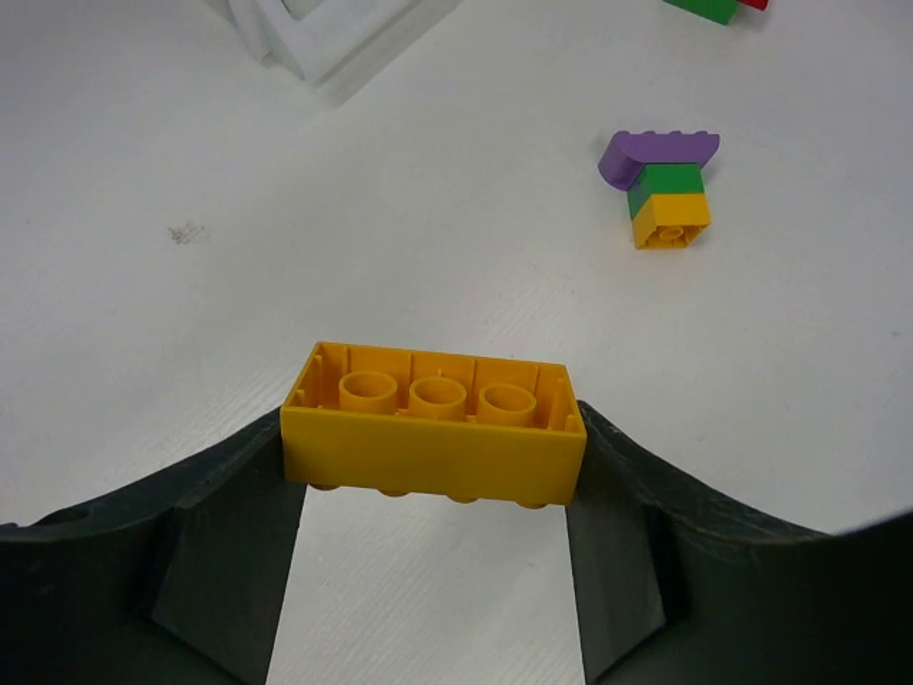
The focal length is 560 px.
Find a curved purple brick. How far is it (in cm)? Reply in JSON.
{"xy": [632, 150], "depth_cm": 31.3}
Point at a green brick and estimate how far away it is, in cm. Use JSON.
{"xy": [671, 179], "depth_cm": 30.9}
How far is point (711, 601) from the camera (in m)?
0.06
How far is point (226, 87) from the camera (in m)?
0.34
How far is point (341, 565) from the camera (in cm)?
27.5
